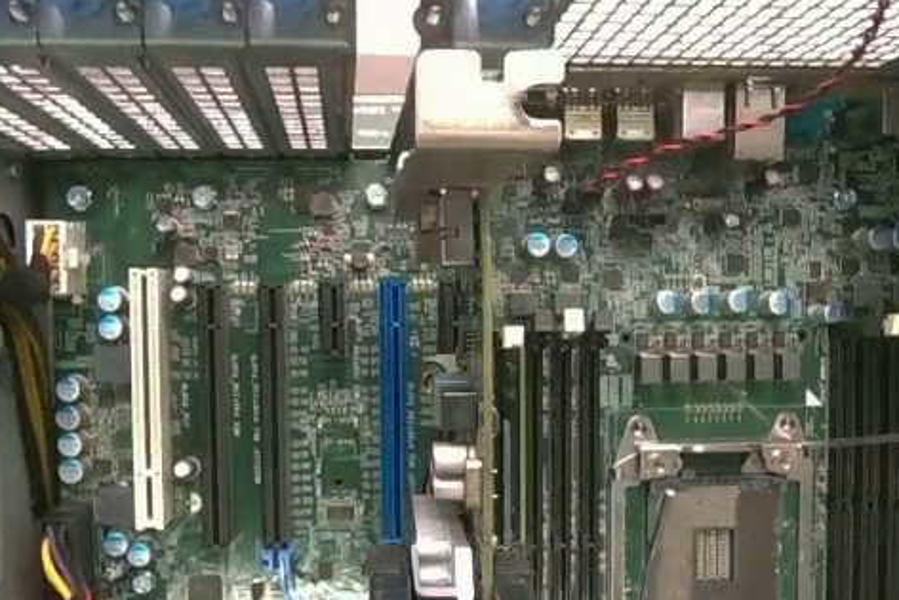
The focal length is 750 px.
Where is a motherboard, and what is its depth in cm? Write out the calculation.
Location: (267, 340)
Edges: (58, 392), (832, 388)
Size in the image = sqrt((832 - 58)^2 + (392 - 388)^2) = 774 px
Real size: about 27.2 cm
Depth = focal length * real size / size in the image = 750 * 27.2 / 774 = 26.4 cm
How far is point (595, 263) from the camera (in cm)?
26.5
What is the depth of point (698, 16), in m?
0.190
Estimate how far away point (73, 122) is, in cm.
20.6
